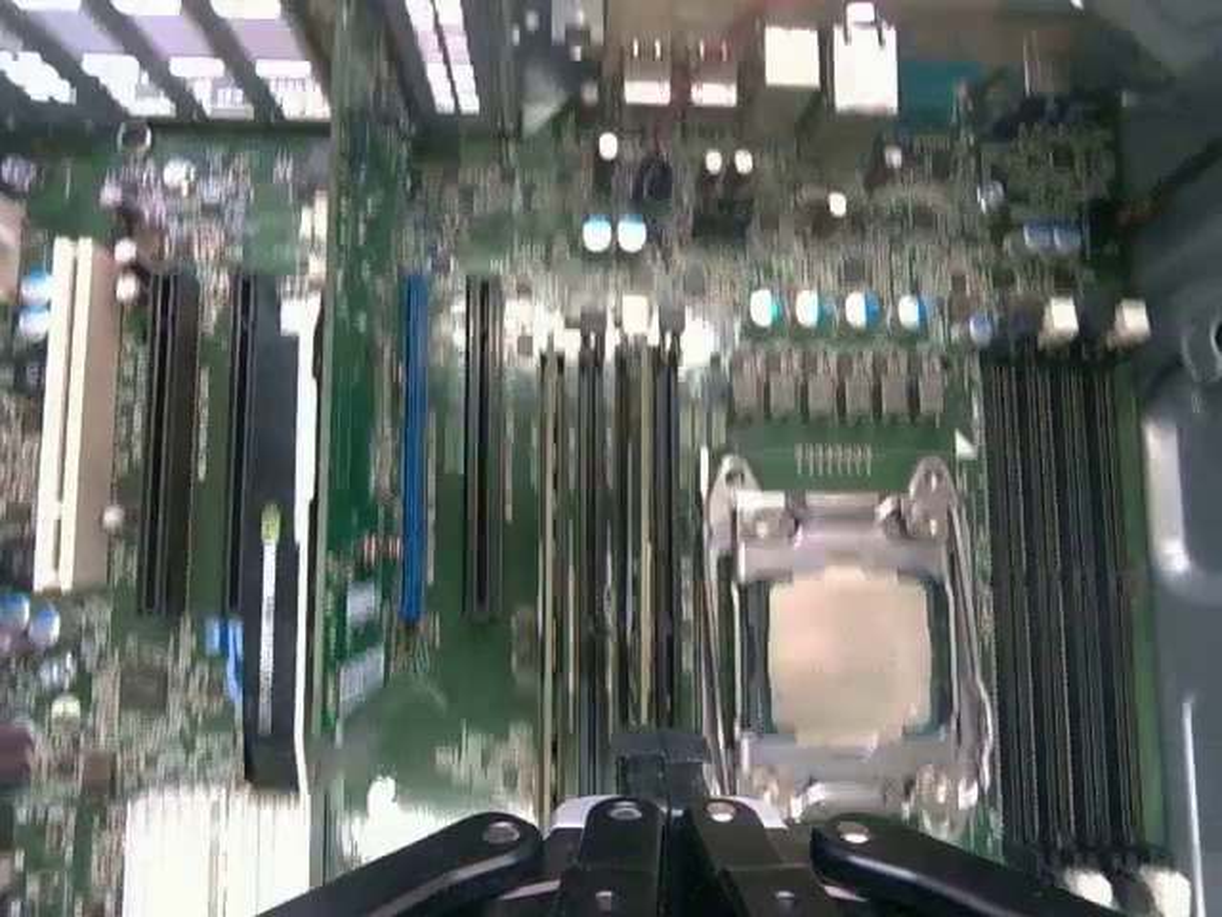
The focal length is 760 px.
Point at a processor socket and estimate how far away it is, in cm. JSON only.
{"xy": [850, 652], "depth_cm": 19.7}
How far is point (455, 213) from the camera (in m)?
0.209
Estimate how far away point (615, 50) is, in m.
0.197
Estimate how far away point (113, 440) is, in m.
0.195
